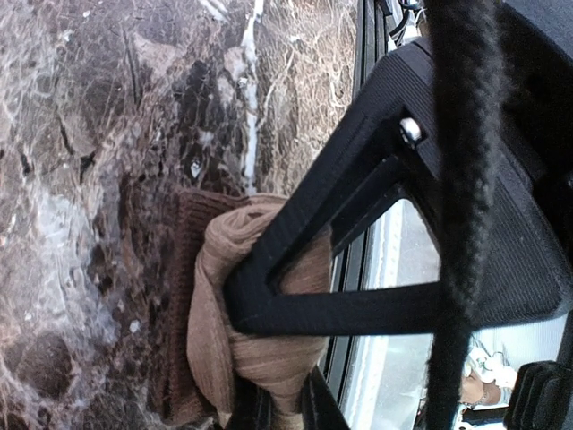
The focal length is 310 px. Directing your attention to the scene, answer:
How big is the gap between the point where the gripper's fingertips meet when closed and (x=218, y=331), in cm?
3.0

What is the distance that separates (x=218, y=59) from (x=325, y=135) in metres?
0.078

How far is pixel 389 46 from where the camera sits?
296mm

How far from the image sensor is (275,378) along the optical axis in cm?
7.6

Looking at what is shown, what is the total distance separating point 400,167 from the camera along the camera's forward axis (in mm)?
70

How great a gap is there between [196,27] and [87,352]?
0.329ft

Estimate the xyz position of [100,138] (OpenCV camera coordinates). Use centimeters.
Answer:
(-4.2, -1.9, 6.4)

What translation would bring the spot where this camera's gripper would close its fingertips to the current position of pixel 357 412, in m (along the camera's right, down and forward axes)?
(0.056, 0.092, 0.099)

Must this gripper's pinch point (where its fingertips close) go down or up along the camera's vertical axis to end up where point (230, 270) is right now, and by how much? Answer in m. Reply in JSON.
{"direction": "up", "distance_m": 0.037}

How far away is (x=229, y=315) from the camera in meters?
0.082

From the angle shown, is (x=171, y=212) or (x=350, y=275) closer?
(x=171, y=212)

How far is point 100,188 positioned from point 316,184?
0.051 m

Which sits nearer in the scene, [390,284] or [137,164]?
[137,164]

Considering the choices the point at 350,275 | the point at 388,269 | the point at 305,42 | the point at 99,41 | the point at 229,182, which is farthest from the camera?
the point at 388,269

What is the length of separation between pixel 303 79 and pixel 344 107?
49 millimetres

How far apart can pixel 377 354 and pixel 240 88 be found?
0.212 meters

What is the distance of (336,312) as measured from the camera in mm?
69

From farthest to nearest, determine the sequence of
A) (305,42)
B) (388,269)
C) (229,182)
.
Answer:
(388,269) → (305,42) → (229,182)

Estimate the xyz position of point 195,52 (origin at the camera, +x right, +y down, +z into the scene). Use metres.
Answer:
(-0.027, -0.052, 0.087)

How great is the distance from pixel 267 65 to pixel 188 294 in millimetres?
93

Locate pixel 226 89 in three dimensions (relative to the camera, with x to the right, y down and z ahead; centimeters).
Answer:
(-1.8, -4.3, 9.8)

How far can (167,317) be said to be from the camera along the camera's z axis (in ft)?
0.258

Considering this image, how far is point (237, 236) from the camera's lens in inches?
3.21

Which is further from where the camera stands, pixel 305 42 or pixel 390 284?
pixel 390 284

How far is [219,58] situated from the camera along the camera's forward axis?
0.095 m

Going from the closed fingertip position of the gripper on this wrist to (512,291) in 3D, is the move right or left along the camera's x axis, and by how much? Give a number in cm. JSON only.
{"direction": "right", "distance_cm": 4.2}

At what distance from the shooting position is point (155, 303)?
0.248 feet
